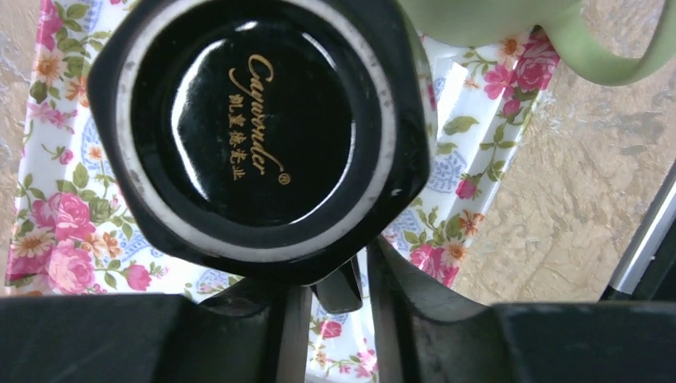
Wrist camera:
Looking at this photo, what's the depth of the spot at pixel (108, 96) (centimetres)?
6.3 centimetres
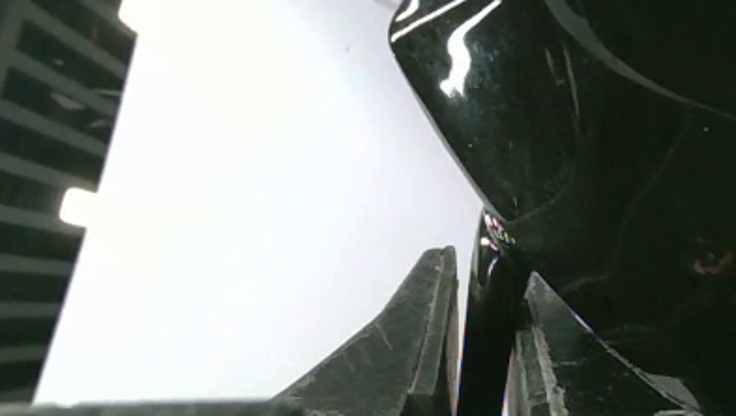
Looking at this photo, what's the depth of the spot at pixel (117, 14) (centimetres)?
272.3 centimetres
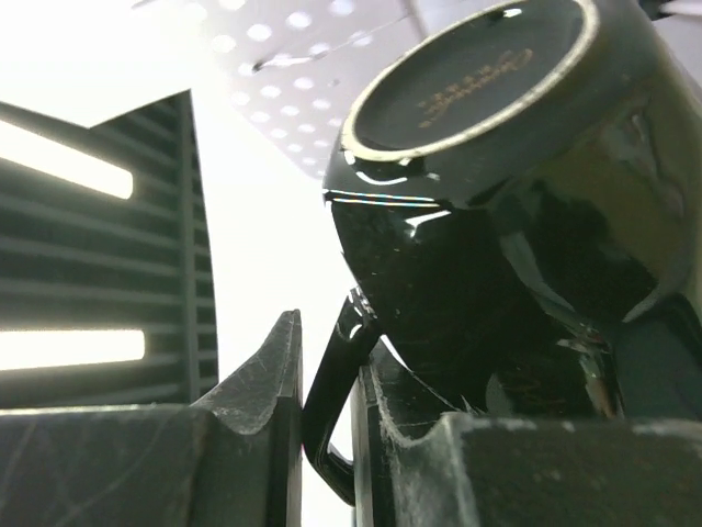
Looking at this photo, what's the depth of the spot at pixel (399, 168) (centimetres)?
8.7 centimetres
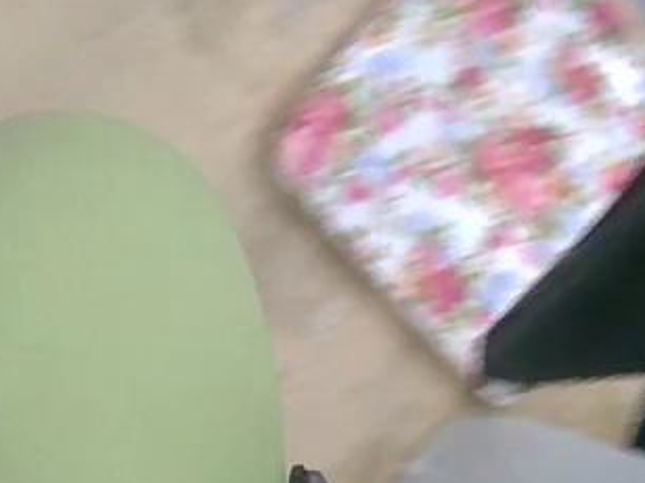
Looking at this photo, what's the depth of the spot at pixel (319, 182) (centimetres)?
49.3 centimetres
